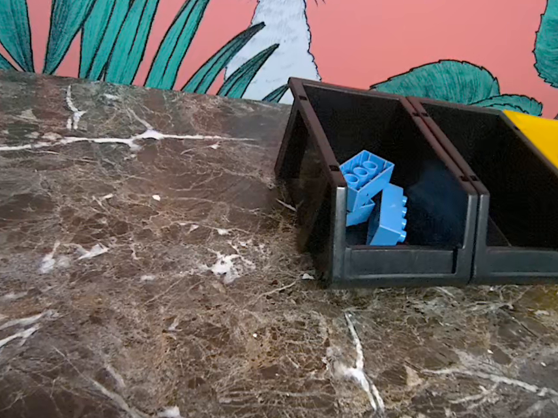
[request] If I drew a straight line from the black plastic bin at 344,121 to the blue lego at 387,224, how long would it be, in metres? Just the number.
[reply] 0.12
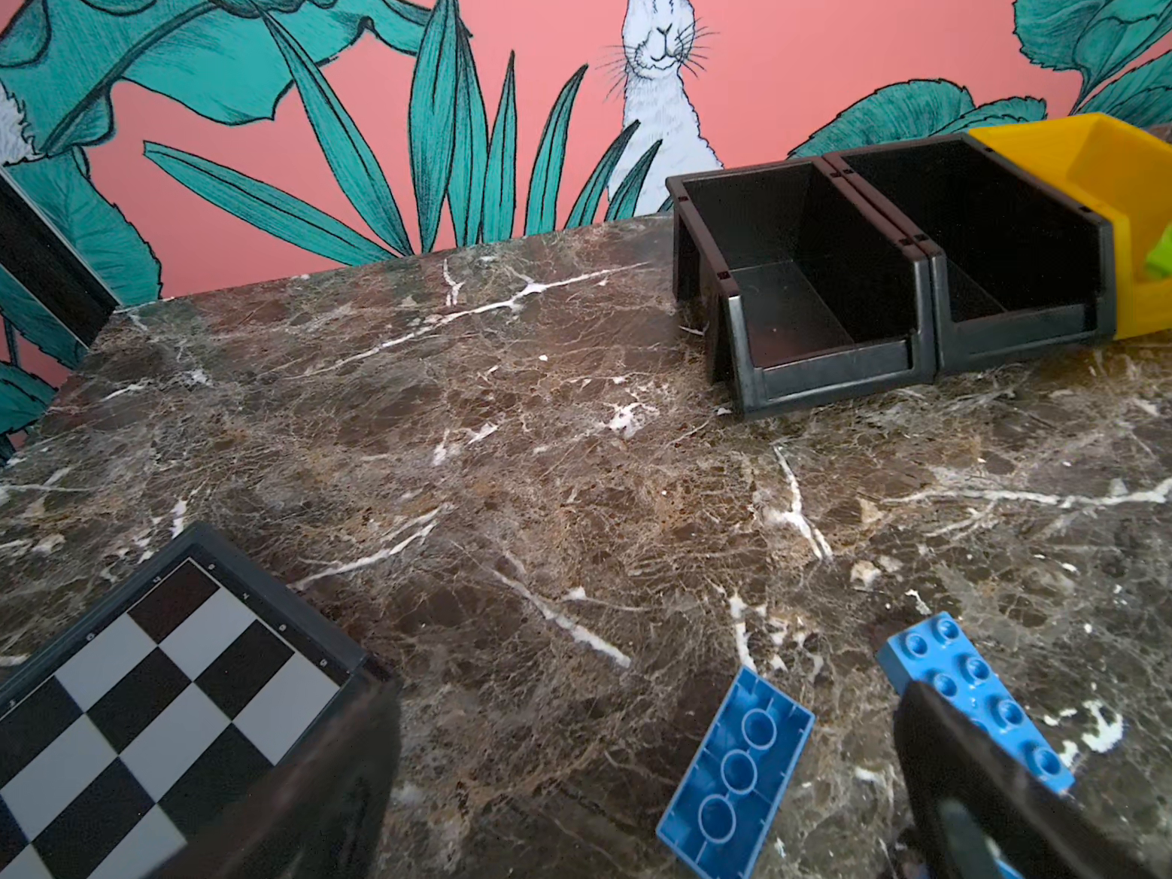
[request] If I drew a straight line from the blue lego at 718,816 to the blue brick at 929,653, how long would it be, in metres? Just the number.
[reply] 0.10
